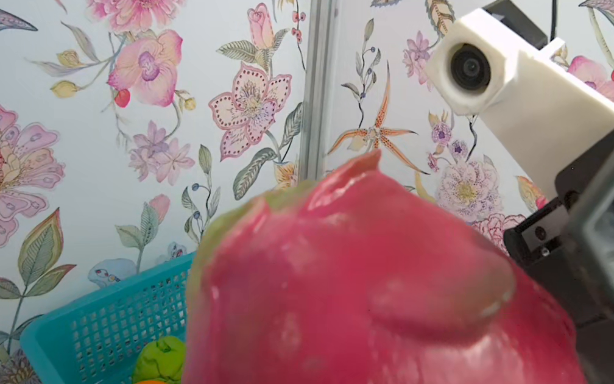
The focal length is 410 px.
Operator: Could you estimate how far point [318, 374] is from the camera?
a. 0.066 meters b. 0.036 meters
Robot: a.
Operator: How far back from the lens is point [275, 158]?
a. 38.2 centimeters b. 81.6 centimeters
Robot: b.
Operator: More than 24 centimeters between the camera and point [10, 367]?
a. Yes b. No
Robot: a.
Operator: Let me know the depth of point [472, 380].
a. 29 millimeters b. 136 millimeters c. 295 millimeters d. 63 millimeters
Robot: d.
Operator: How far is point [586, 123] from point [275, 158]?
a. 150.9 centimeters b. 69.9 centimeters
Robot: b.
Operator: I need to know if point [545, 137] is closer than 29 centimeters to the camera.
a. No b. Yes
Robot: b.
